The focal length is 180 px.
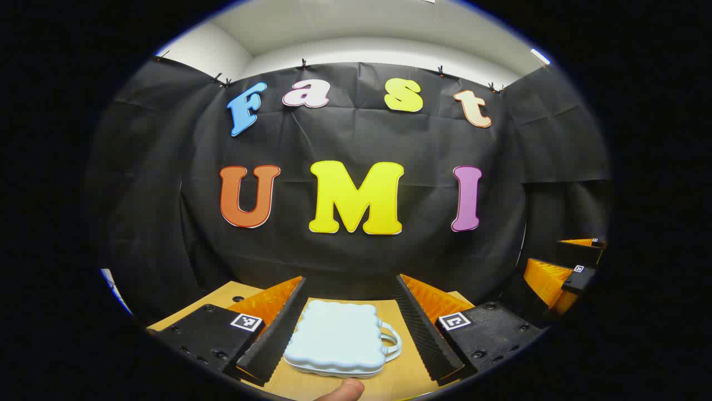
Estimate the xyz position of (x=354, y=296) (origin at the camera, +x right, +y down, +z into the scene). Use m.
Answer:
(-0.004, 0.430, 0.628)

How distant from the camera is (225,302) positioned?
1.475 ft

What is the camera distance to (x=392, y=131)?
25.14 inches

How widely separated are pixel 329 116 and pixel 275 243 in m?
0.62

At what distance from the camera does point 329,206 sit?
621mm

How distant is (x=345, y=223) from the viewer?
619 millimetres

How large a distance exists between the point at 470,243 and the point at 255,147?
1.03 metres

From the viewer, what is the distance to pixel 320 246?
61.8 centimetres

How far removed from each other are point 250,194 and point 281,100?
1.662 ft

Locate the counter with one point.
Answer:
[409, 372]

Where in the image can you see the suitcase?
(336, 338)

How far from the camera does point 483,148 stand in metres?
0.62

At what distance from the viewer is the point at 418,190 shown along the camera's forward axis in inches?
24.50

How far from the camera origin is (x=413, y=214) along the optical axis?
61.9 centimetres

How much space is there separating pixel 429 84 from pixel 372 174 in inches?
25.77

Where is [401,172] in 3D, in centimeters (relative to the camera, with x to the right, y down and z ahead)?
(17.3, -12.5, 62.4)
